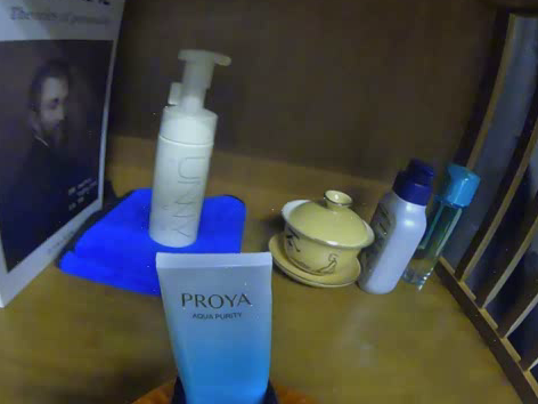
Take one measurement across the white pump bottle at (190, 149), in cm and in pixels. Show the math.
Real span ≈ 4.1 cm
Endpoints: (156, 143), (211, 153)
Span in pixels = √((211 - 156)² + (153 - 143)²) = 56 px
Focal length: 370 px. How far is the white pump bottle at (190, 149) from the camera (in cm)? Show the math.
Depth = focal length × real span / span in pixels = 370 × 4.1 / 56 = 27.1 cm
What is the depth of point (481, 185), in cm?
32.9
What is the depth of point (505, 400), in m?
0.198
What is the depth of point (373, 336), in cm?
26.2
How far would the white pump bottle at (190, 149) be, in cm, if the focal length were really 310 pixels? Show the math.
Depth = focal length × real span / span in pixels = 310 × 4.1 / 56 = 22.7 cm
